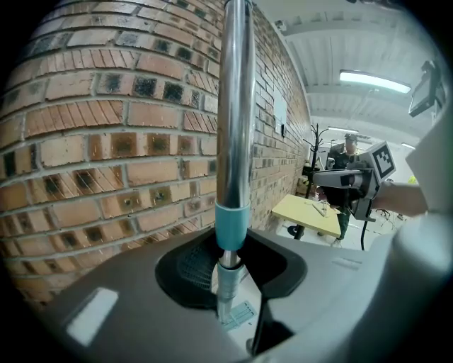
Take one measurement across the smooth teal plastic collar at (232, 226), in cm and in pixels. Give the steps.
Real size ≈ 2.4 cm
Endpoints: (215, 225), (247, 227)
Apparent size = √((247 − 215)² + (227 − 225)²) = 32 px
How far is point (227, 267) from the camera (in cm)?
9.1
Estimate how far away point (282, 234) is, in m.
1.569
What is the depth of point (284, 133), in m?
0.744
